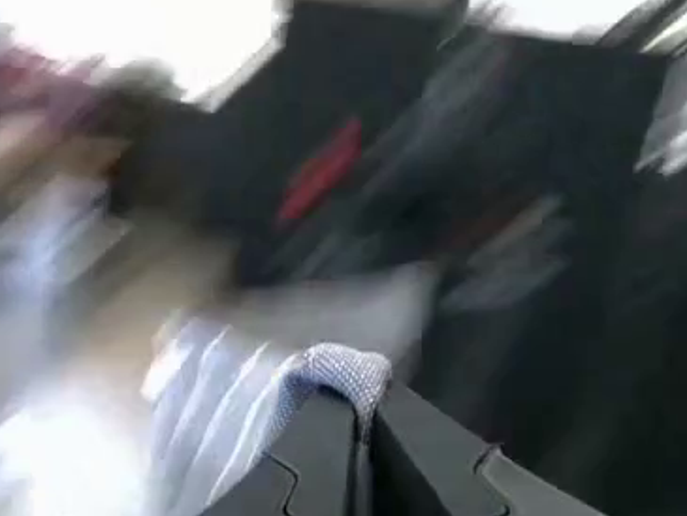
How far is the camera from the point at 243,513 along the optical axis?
2.22 inches

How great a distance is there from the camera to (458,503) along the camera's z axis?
0.201 feet

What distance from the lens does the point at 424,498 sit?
0.067m

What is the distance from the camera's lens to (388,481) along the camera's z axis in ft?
0.270
